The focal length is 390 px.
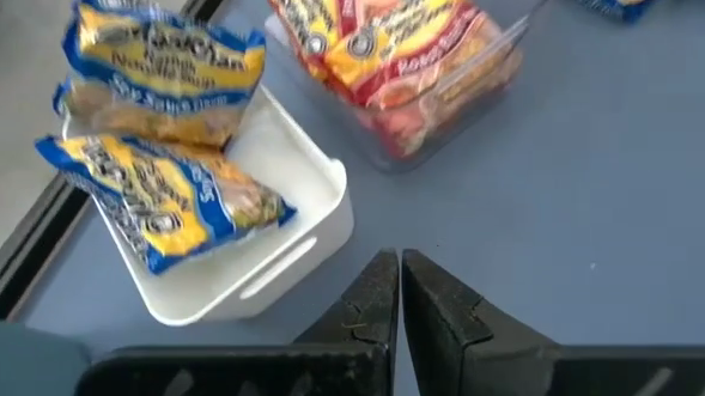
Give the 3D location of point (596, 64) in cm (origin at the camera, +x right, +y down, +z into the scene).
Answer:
(20.4, -11.2, 31.4)

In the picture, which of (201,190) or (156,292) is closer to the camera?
(156,292)

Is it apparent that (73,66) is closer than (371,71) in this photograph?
Yes

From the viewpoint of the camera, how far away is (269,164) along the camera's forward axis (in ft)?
1.087

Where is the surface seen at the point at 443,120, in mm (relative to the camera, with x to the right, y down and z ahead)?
(68, -58, 288)

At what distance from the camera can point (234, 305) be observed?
23.5cm

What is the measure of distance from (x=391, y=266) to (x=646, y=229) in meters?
0.259

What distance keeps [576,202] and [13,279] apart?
1.493 ft

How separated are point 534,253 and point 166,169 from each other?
0.862 ft

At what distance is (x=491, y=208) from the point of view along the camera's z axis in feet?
0.943

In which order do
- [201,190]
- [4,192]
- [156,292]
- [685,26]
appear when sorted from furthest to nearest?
[4,192], [685,26], [201,190], [156,292]

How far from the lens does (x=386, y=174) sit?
314 millimetres

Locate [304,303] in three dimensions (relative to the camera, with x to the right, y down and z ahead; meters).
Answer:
(-0.035, 0.078, 0.288)

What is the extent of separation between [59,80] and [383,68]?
6.359 ft

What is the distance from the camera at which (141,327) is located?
30.5 cm

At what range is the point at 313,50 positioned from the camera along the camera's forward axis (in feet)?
1.055

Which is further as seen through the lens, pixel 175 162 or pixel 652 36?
pixel 652 36

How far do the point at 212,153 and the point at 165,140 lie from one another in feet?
0.115

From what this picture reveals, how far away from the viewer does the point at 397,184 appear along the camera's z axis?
1.014 feet

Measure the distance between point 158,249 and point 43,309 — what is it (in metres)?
0.190

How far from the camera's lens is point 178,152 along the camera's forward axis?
0.291 m

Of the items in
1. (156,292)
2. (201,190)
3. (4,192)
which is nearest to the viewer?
(156,292)

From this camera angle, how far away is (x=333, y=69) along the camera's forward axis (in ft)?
1.005
